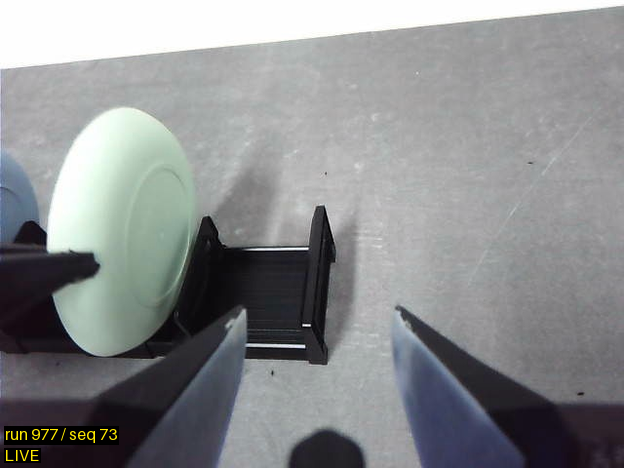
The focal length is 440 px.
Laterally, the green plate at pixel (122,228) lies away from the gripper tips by 12.9cm to the left.
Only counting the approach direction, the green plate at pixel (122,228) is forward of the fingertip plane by 15.6cm.
